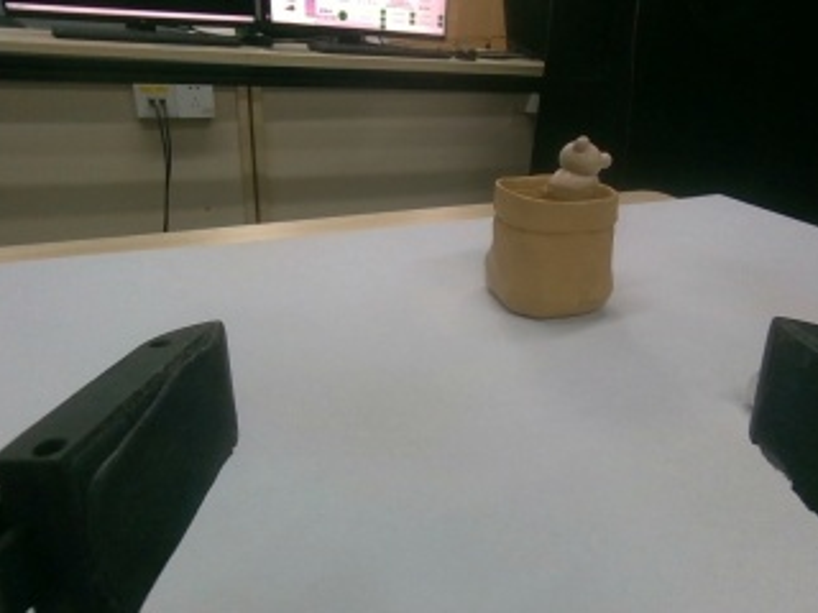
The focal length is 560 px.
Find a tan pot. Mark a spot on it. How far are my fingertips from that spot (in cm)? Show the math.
Where the fingertips would meet: at (485, 344), depth ≈ 11.4 cm
Tan pot: at (550, 249), depth ≈ 33.0 cm
Forward = object depth - fingertip depth = 33.0 - 11.4 = 21.6 cm
Right of the fingertips ≈ 5.7 cm
Down from the fingertips ≈ -4.2 cm
Straight-line distance = √(forward² + right² + down²) = √(21.6² + 5.7² + (-4.2)²) = 22.7 cm
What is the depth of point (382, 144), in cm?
159.5
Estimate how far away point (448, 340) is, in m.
0.32
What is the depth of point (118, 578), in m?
0.06
